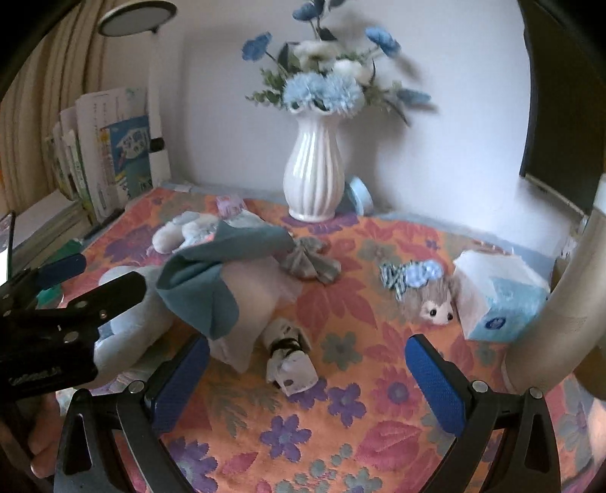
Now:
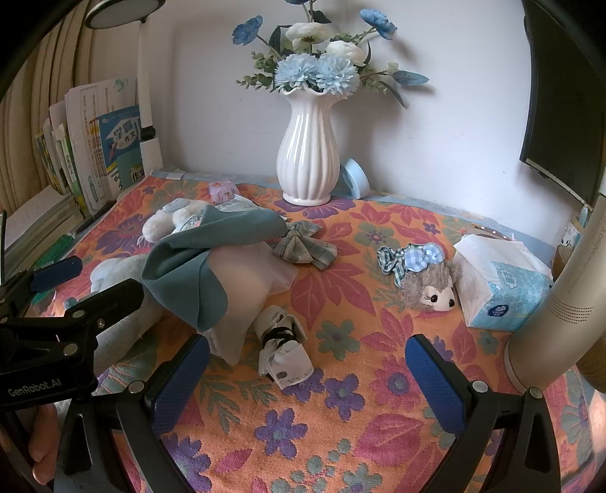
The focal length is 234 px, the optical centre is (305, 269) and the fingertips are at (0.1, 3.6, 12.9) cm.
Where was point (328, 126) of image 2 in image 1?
[334, 144]
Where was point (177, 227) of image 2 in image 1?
[187, 240]
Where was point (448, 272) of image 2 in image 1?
[447, 287]
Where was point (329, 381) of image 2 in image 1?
[332, 390]
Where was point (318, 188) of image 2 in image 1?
[323, 204]
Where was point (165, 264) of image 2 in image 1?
[179, 275]
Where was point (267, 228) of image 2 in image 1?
[276, 243]
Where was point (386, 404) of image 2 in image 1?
[387, 411]
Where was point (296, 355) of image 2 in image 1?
[303, 364]
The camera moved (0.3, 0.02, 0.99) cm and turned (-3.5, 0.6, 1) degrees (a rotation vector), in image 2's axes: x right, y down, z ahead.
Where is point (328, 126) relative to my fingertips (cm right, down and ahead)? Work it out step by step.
Same point in image 1: (334, 144)
Lens distortion: too large to triangulate
Depth by eye ≈ 26.8 cm
Right of the camera ≈ 3.0 cm
Down from the camera ≈ -19.0 cm
Offset = (right, down, depth) − fingertips = (3.0, -19.0, 26.8) − (0.1, 3.6, 12.9) = (2.9, -22.6, 13.9) cm
Between the fingers? no
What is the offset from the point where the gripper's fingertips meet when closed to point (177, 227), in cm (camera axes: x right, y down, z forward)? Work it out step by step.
Same point in image 1: (187, 240)
Lens distortion: too large to triangulate
Depth by eye ≈ 22.0 cm
Right of the camera ≈ -13.7 cm
Down from the camera ≈ -4.4 cm
Offset = (right, down, depth) − fingertips = (-13.7, -4.4, 22.0) − (0.1, 3.6, 12.9) = (-13.8, -8.0, 9.1) cm
Between the fingers? no
